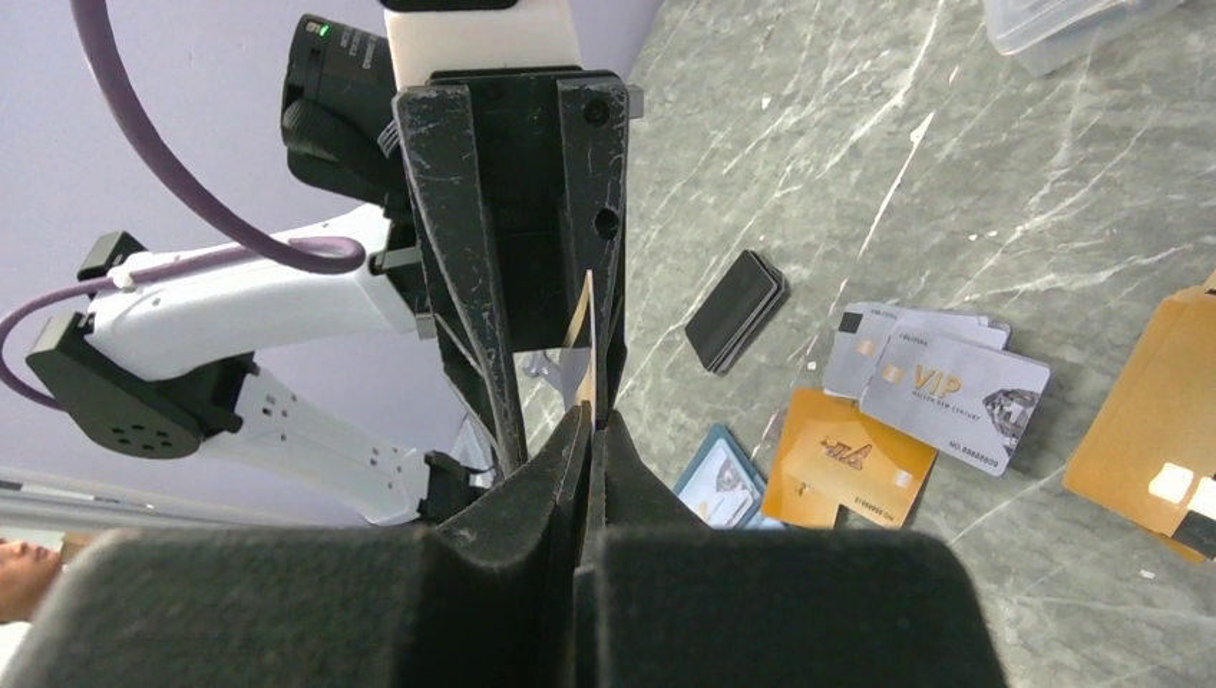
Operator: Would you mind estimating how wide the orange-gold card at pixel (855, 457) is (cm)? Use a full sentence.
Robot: To fit around the orange-gold card at pixel (855, 457), the fingers should spread 5.2 centimeters.
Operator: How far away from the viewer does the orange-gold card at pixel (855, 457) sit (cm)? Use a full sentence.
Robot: Relative to the camera, the orange-gold card at pixel (855, 457) sits at a depth of 35.6 centimeters.
